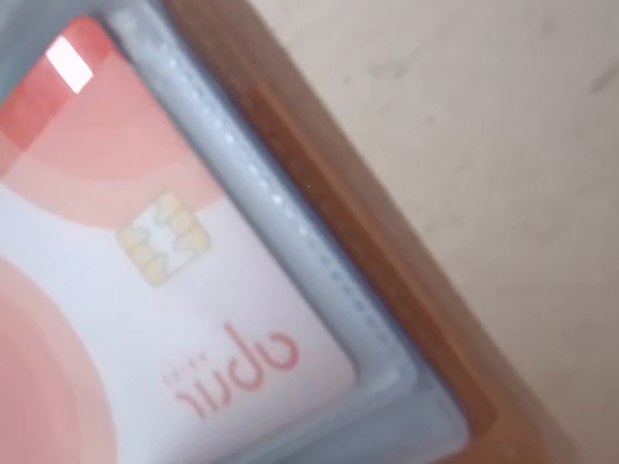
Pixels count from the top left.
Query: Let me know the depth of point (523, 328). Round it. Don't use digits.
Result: eight centimetres
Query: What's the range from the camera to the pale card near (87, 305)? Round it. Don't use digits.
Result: nine centimetres
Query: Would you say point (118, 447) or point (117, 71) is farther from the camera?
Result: point (118, 447)
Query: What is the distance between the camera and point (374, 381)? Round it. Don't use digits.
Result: eight centimetres
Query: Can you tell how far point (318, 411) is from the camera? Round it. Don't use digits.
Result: eight centimetres
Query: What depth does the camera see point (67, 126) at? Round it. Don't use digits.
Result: eight centimetres
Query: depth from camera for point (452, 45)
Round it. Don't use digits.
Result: seven centimetres
